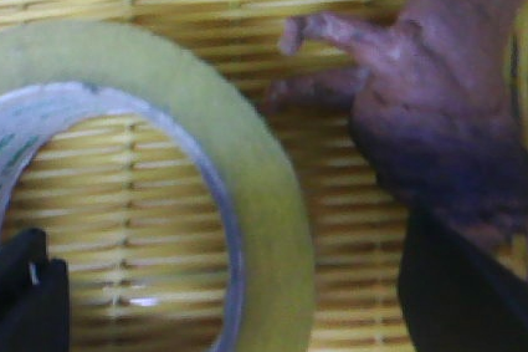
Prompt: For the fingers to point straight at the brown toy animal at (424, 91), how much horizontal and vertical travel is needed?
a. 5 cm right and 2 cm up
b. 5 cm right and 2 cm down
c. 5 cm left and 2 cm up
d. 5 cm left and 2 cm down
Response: a

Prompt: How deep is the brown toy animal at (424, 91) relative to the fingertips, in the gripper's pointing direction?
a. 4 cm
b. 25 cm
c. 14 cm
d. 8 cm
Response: a

